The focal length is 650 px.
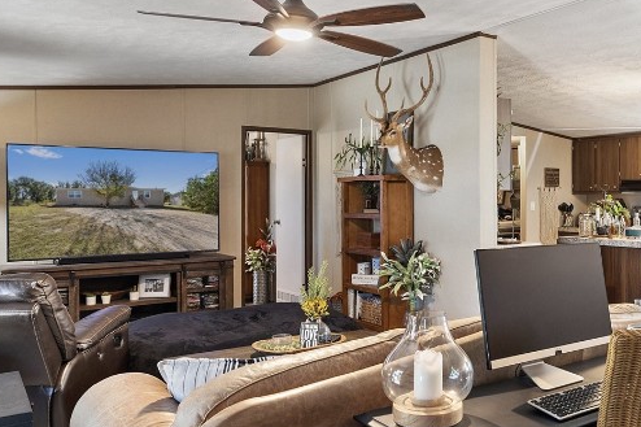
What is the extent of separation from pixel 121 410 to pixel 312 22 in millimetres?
1931

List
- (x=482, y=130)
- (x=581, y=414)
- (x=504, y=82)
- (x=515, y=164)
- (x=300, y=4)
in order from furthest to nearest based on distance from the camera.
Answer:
(x=515, y=164) > (x=504, y=82) > (x=482, y=130) > (x=300, y=4) > (x=581, y=414)

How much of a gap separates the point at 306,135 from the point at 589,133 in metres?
3.82

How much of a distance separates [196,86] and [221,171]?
34.8 inches

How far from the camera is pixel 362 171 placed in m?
5.63

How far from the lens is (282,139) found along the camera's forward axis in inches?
321

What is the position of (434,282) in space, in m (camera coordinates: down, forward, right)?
(0.54, 5.01, 0.92)

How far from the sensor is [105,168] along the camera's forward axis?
21.5 feet

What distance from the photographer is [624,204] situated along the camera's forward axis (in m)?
7.95

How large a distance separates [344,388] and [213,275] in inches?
194

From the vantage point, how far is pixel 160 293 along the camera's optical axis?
21.3 feet

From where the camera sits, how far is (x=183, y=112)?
694 cm

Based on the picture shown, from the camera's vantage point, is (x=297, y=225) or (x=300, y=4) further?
(x=297, y=225)

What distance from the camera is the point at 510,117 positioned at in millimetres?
5963

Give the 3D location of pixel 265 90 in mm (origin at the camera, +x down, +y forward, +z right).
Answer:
(-1307, 7096, -509)

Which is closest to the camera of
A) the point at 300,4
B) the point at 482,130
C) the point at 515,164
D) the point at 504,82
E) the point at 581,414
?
the point at 581,414

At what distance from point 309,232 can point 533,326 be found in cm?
538

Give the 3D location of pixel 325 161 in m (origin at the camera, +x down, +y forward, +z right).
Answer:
(-0.55, 6.95, 0.11)

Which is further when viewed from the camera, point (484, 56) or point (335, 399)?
point (484, 56)

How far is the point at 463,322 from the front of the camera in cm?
236

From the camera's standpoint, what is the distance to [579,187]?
334 inches

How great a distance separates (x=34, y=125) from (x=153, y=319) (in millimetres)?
2493

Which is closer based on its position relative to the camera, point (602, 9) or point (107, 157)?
point (602, 9)
